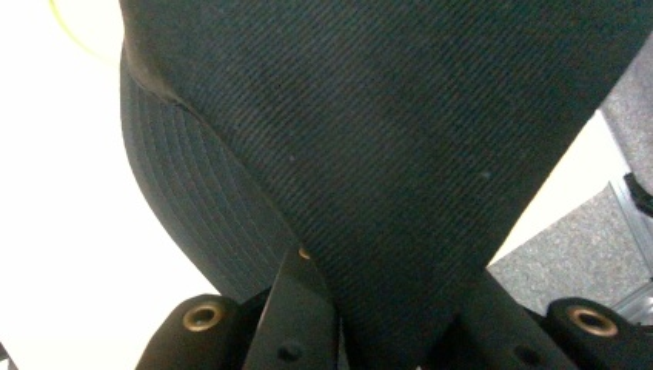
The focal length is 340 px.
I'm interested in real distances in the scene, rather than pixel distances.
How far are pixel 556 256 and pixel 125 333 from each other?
130.4 centimetres

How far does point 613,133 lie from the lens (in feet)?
3.795

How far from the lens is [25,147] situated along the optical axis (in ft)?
0.979

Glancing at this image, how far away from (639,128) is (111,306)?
5.158 feet

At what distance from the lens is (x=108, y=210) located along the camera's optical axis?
308 mm

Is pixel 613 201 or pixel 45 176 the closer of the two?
pixel 45 176

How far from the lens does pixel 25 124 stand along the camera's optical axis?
0.299 m

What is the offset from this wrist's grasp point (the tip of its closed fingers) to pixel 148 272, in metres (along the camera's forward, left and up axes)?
(0.200, 0.175, -0.075)

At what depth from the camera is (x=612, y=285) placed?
1.182 m

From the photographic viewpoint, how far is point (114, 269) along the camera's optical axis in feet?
1.009

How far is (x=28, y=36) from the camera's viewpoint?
300mm

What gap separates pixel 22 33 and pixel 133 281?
244 mm

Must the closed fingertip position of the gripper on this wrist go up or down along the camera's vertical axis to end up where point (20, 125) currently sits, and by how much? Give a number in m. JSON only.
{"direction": "up", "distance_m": 0.059}

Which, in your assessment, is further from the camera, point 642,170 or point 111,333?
point 642,170

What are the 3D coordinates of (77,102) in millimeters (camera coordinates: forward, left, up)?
(306, 228, 76)

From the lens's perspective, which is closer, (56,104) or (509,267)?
(56,104)

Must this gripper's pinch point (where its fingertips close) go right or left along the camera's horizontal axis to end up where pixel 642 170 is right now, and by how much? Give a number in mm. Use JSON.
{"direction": "right", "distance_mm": 1099}

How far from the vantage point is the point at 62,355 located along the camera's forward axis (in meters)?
0.298

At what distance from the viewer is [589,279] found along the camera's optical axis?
116.8 cm

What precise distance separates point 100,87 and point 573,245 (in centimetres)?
140.8

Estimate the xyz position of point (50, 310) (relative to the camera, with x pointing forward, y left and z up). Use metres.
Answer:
(0.297, 0.247, -0.113)

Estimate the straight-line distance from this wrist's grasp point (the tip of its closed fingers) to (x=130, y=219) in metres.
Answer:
0.277

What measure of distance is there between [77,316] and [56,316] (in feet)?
0.057

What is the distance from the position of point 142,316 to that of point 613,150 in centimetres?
151.8

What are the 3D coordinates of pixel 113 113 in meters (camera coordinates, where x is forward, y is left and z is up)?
(0.311, 0.199, 0.067)
